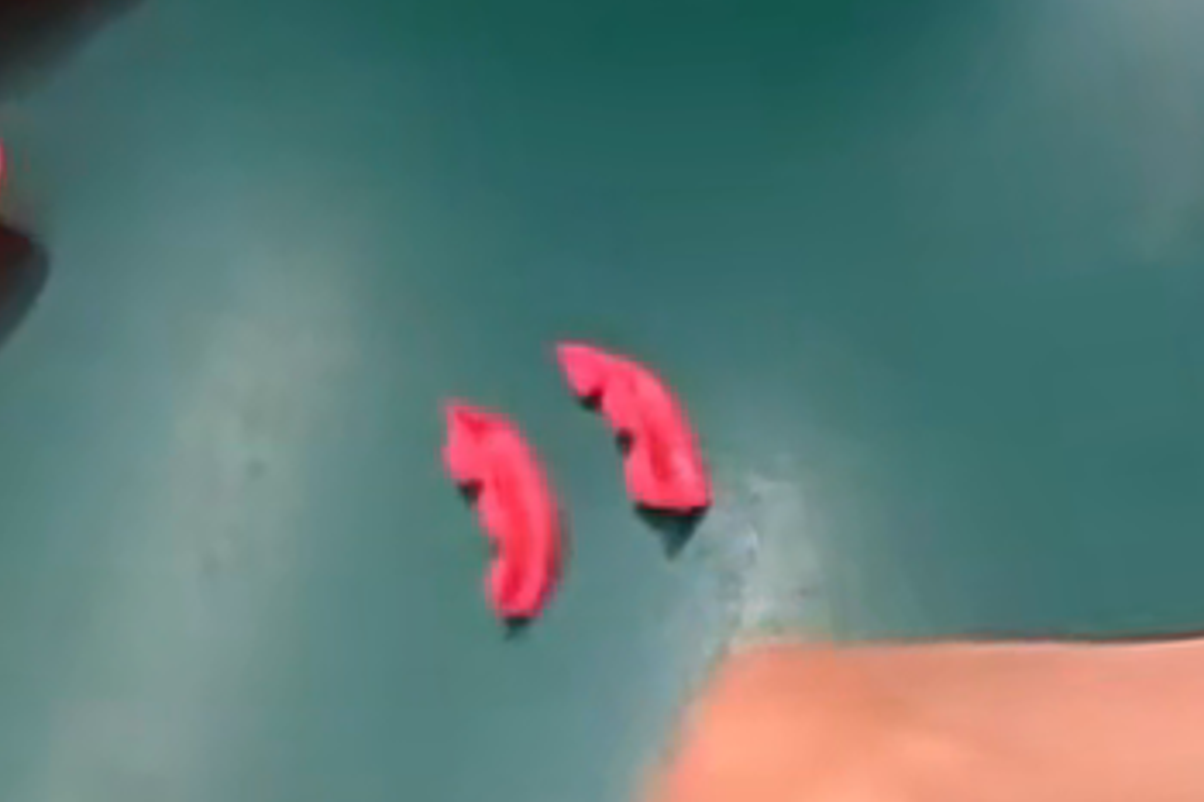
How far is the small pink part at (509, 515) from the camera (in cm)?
31.3
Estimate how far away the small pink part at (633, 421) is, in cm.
31.5
